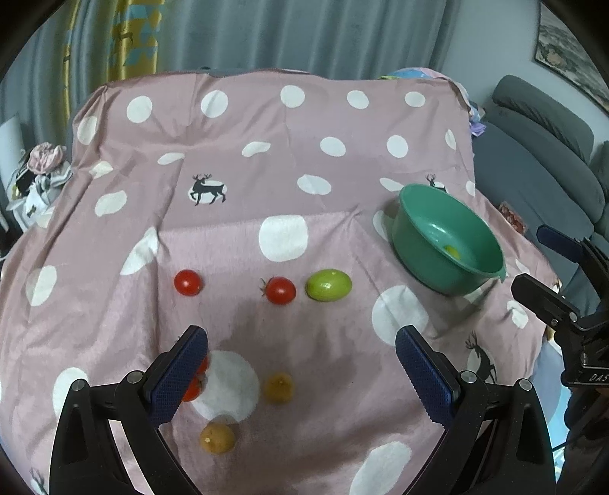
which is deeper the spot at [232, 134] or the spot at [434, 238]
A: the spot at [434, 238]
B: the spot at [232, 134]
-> B
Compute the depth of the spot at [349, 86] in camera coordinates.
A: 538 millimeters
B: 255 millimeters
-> A
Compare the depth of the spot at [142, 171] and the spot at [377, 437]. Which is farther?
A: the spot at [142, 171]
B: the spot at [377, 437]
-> A
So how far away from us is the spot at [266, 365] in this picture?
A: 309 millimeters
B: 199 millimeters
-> B
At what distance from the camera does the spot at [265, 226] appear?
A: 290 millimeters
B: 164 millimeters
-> A
